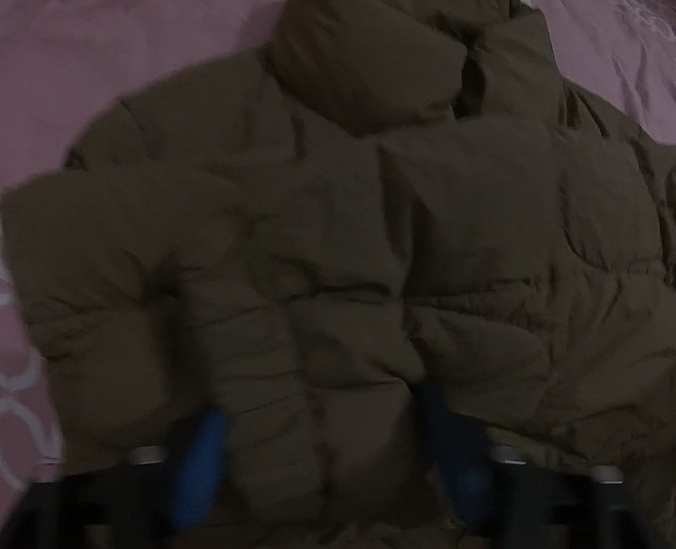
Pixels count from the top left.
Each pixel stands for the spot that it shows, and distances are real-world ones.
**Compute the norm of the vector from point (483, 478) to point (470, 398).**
59 millimetres.

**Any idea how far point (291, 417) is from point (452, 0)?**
259 millimetres.

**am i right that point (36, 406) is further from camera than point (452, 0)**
No.

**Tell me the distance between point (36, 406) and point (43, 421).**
11 millimetres.

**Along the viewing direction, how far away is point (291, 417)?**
114 millimetres.

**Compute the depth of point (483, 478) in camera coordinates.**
72 millimetres.

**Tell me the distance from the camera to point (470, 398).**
129 millimetres.

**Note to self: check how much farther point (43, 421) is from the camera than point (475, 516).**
90 millimetres.

